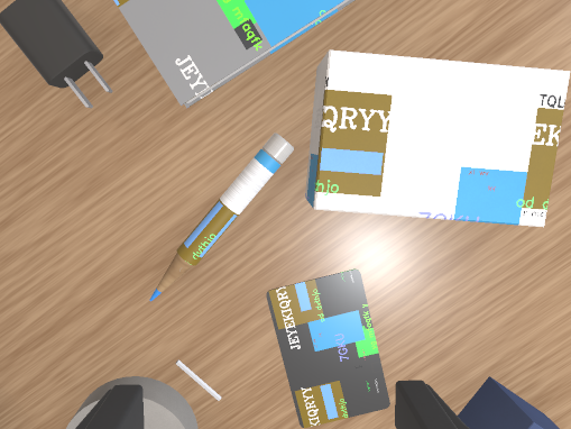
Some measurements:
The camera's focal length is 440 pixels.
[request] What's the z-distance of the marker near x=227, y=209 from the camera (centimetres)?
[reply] around 22 cm
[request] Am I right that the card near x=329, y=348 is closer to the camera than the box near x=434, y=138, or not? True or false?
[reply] false
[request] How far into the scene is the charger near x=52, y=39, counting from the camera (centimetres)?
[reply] around 20 cm
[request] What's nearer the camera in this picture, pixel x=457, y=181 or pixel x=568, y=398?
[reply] pixel x=457, y=181
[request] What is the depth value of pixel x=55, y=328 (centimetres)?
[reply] around 24 cm
